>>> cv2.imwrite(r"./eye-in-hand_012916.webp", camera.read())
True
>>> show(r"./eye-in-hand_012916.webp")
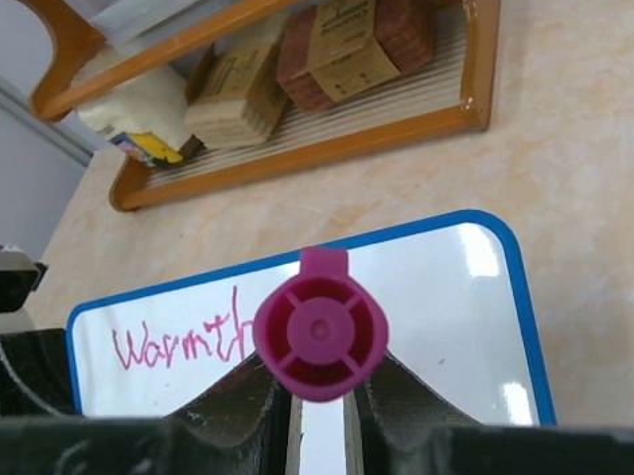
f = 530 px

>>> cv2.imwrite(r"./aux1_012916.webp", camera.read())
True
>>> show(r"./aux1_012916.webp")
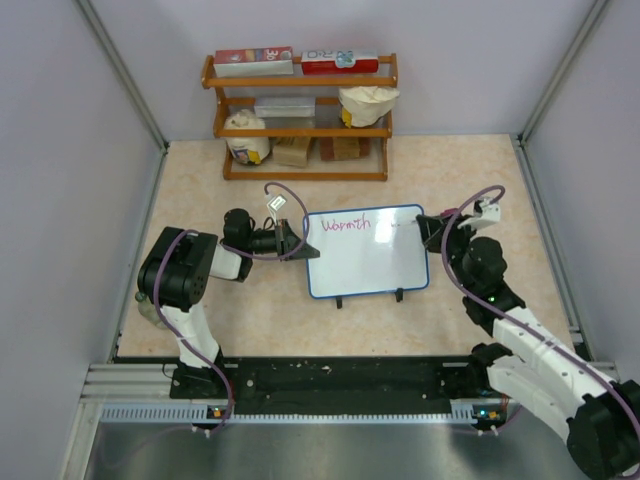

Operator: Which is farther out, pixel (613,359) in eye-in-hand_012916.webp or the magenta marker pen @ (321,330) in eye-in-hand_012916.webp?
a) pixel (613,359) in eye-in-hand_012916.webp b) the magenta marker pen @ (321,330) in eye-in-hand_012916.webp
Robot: a
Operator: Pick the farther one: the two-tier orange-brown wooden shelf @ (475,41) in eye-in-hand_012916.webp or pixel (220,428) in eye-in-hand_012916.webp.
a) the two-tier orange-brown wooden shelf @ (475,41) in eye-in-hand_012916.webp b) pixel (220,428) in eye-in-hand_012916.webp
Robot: a
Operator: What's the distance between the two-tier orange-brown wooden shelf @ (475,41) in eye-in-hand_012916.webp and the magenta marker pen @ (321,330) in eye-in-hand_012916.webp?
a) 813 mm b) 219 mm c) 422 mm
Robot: c
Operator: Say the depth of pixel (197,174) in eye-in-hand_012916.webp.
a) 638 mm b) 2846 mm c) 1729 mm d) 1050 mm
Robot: a
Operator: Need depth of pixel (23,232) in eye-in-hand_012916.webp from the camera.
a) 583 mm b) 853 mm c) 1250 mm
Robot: b
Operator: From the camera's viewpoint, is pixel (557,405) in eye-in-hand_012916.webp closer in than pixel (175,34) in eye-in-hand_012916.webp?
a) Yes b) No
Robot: a
